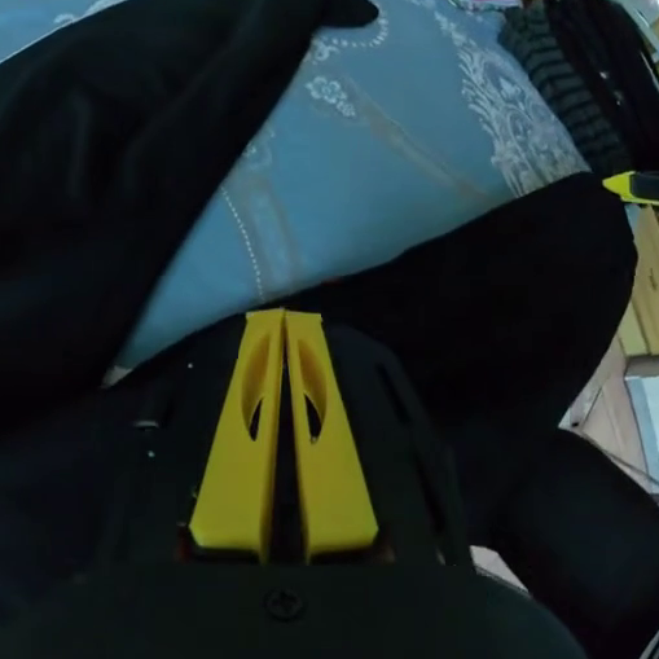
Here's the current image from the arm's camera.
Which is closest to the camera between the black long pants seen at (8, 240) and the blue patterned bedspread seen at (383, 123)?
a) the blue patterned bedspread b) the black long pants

b)

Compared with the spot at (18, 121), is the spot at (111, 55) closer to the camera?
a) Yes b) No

b)

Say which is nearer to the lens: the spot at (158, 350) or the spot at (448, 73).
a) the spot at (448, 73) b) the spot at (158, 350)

b)

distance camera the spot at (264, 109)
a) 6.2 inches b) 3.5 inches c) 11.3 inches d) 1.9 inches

c)

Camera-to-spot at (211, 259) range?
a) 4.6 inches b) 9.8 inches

b)

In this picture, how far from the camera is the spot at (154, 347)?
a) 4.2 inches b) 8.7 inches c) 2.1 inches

b)

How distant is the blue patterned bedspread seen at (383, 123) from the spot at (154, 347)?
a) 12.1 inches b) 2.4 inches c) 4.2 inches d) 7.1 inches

a)

